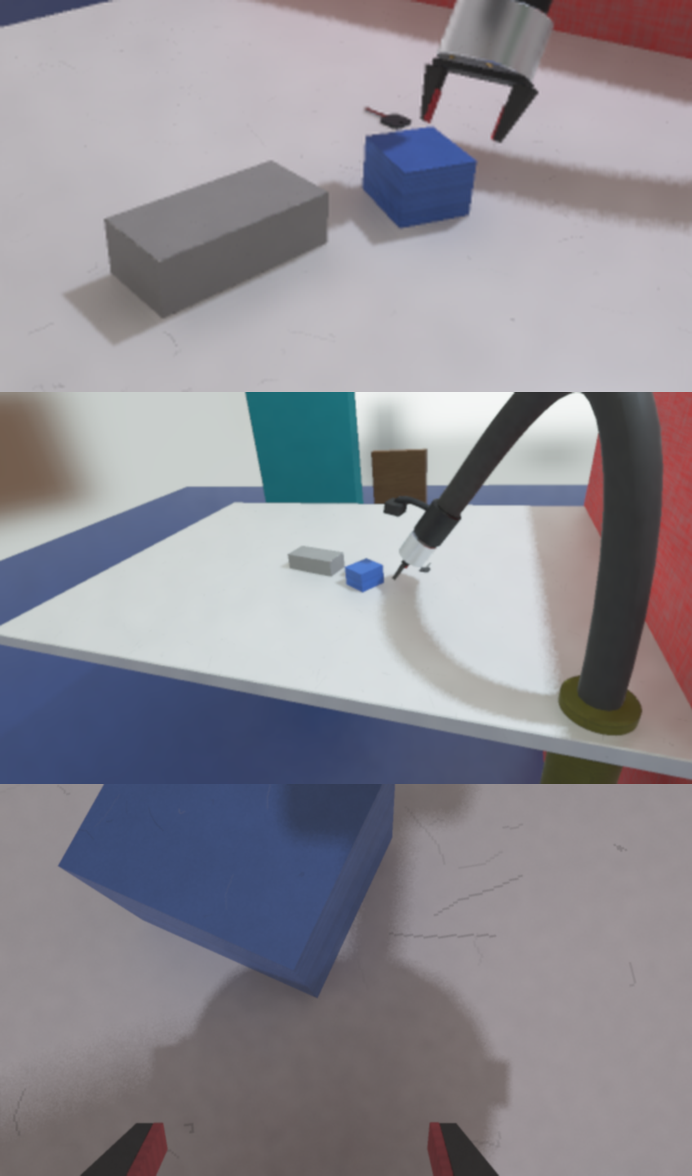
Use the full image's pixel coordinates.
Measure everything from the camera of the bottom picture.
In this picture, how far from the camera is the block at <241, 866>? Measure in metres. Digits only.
0.117

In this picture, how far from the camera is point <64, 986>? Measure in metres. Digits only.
0.161

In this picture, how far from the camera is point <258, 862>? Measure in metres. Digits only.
0.117

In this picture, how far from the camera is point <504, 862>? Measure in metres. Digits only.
0.159

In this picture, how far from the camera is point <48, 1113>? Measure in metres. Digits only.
0.154

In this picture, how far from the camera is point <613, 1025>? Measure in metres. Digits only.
0.148

